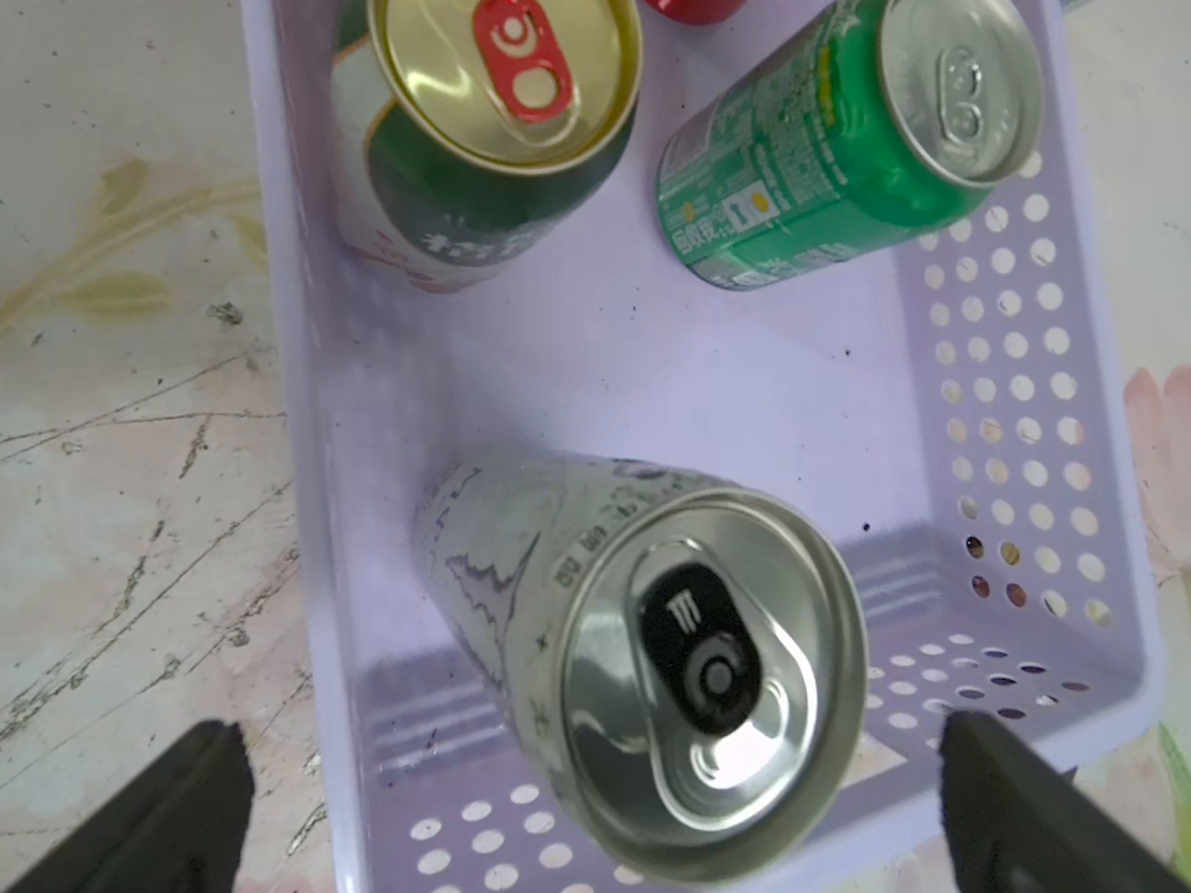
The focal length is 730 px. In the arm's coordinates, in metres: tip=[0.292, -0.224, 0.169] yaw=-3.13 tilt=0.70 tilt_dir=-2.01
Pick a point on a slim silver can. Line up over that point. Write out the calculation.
Slim silver can: at (689, 669)
Where the gripper would land: (573, 738)
Offset right in the picture: about 0.018 m
Offset up in the picture: about 0.008 m
Picture right, in the arm's axes = (cos(yaw), sin(yaw)) = (cos(-3.13), sin(-3.13)) = (-1.000, -0.012)
Picture up, in the arm's axes = (-sin(yaw), cos(yaw)) = (0.012, -1.000)
Move = offset right * picture right + offset up * picture up = 0.018 * (-1.000, -0.012) + 0.008 * (0.012, -1.000) = (-0.018, -0.008) m
New position = tip + move = (0.292, -0.224) + (-0.018, -0.008) = (0.274, -0.232) m
Length of the move = sqrt((-0.018)^2 + (-0.008)^2) = 0.01970 m
Lined up already (within 0.02 m)? 0.01970 < 0.02, so yes
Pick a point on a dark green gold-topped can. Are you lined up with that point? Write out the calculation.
Dark green gold-topped can: at (506, 24)
Where the gripper would land: (573, 738)
Offset right in the picture: about -0.006 m
Offset up in the picture: about 0.115 m
Picture right, in the arm's axes = (cos(yaw), sin(yaw)) = (cos(-3.13), sin(-3.13)) = (-1.000, -0.012)
Picture up, in the arm's axes = (-sin(yaw), cos(yaw)) = (0.012, -1.000)
Move = offset right * picture right + offset up * picture up = -0.006 * (-1.000, -0.012) + 0.115 * (0.012, -1.000) = (0.007, -0.115) m
New position = tip + move = (0.292, -0.224) + (0.007, -0.115) = (0.299, -0.339) m
Length of the move = sqrt(0.007^2 + (-0.115)^2) = 0.115 m
Lined up (within 0.02 m)? 0.115 >= 0.02, so no
